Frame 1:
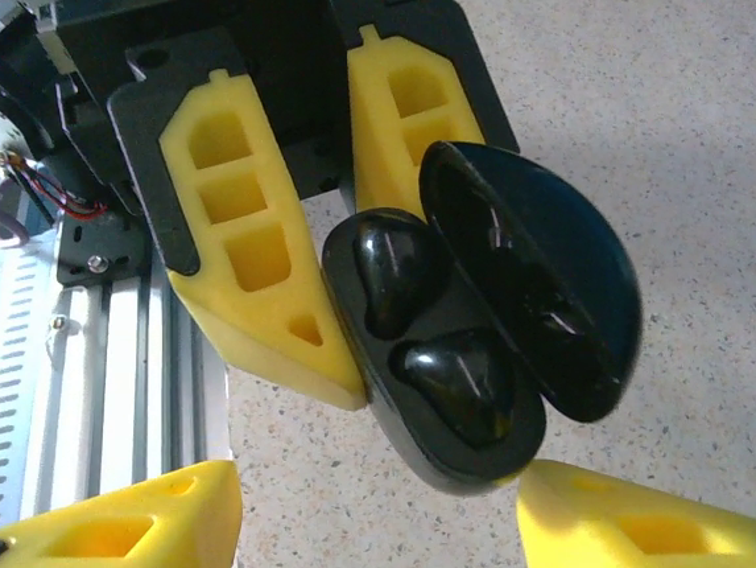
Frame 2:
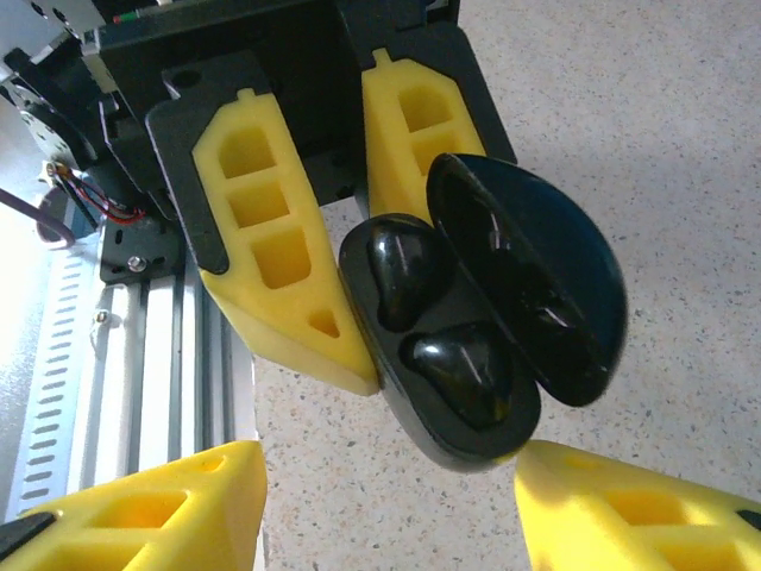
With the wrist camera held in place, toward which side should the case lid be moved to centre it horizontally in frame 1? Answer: left
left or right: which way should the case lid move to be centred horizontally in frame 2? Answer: left
